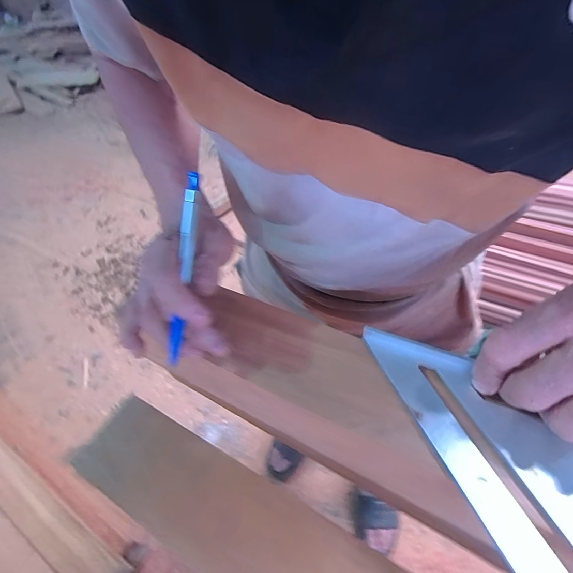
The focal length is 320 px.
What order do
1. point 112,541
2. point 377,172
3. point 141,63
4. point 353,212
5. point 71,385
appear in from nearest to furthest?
point 377,172
point 353,212
point 141,63
point 112,541
point 71,385

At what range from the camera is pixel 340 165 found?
22.9 cm

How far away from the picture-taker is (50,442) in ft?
3.410

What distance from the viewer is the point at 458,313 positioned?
0.428 meters

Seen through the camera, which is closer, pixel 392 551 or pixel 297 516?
pixel 297 516

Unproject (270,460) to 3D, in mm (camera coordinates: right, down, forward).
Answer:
(-51, 541, 1000)

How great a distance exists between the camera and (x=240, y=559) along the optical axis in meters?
0.238

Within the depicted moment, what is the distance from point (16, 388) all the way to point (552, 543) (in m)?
1.585

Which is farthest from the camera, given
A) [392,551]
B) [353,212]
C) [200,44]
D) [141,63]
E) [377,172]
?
[392,551]

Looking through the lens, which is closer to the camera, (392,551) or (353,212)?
(353,212)

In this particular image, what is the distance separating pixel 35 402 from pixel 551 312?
4.967ft

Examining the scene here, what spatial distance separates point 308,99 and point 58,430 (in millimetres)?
1343

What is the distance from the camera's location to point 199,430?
1120 mm

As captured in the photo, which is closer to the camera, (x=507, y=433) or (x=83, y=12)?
(x=507, y=433)

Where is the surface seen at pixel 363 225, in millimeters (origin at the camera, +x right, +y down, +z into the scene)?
(65, -51, 270)

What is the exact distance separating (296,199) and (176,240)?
0.103 m

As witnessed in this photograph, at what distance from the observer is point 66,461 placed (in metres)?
0.989

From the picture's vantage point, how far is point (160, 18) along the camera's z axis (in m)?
0.193

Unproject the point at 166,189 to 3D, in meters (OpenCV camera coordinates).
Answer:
(-0.121, -0.099, 0.324)

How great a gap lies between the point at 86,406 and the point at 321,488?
87.6 cm

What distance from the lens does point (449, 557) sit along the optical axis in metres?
0.815

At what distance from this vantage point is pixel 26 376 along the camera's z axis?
126.2 centimetres

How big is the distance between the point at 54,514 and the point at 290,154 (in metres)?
1.074
